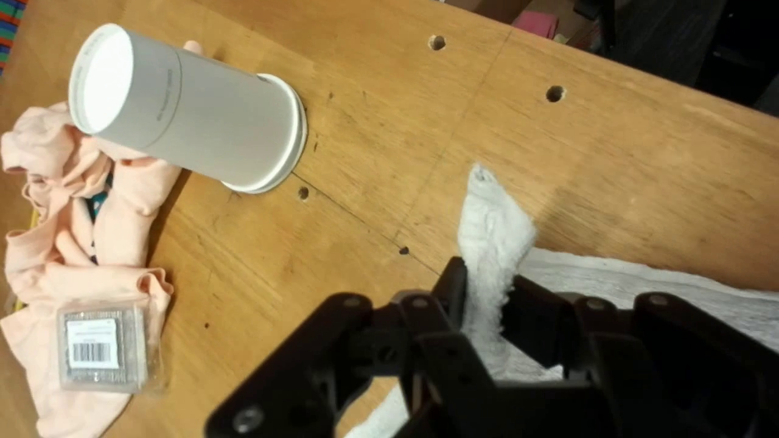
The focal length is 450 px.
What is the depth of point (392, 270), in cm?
28.0
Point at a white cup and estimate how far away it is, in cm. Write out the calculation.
Location: (212, 117)
Opposite edges: (170, 162), (204, 58)
Size in pixels = √((204 - 170)² + (162 - 58)²) = 109 px
Actual size ≈ 6.9 cm
Distance from the camera = focal length · actual size / size in pixels = 450 · 6.9 / 109 = 28.5 cm
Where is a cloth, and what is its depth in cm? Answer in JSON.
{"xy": [555, 271], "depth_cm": 22.6}
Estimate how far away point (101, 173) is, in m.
0.432
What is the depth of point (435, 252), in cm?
26.8
